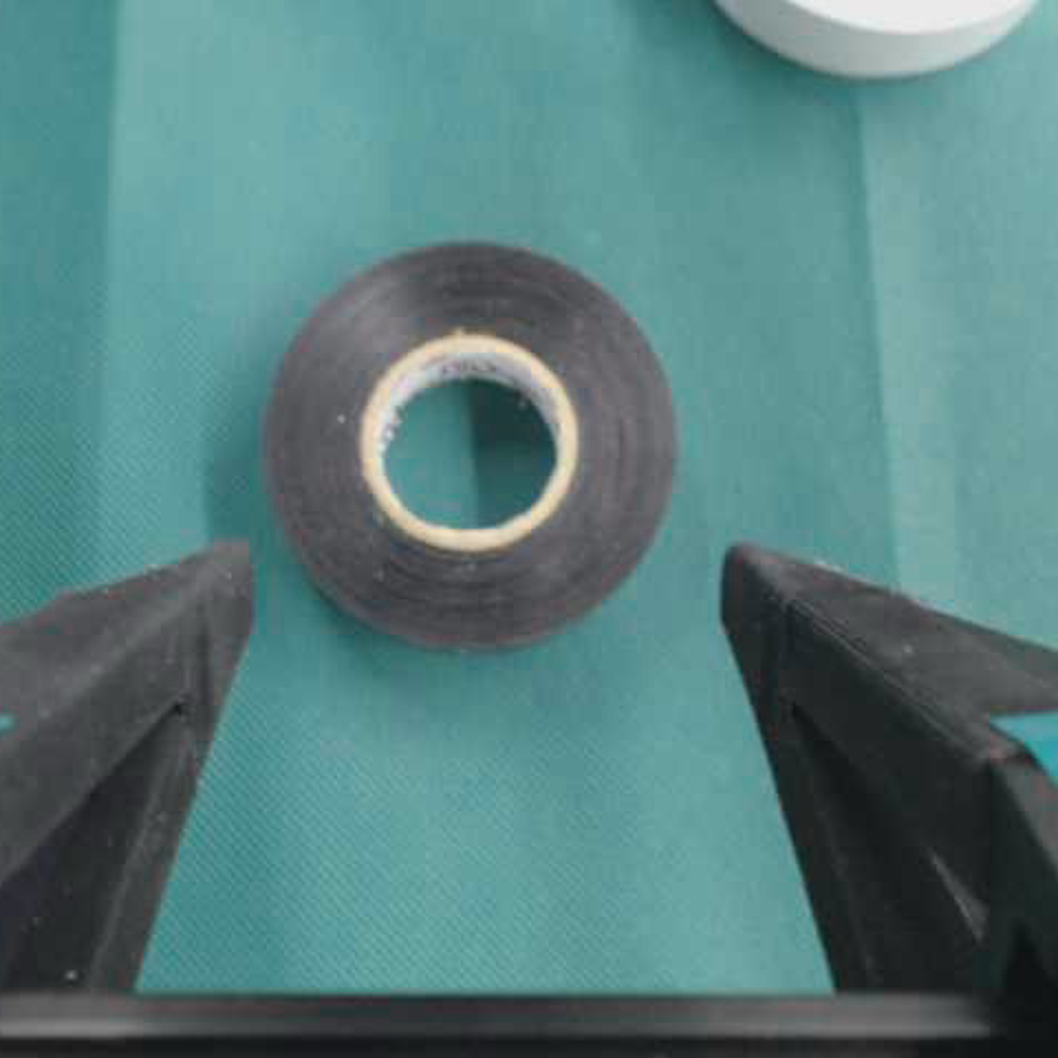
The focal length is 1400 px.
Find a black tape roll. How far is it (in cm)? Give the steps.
Pixel: (444, 314)
Opposite edges: (267, 446), (675, 446)
Size in pixels = 675 - 267 = 408 px
Real size ≈ 6.9 cm
Depth = focal length · real size / size in pixels = 1400 · 6.9 / 408 = 23.7 cm
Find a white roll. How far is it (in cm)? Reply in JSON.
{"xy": [849, 38], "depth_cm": 25.0}
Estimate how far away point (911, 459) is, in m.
0.252
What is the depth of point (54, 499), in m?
0.253
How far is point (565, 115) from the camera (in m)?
0.263
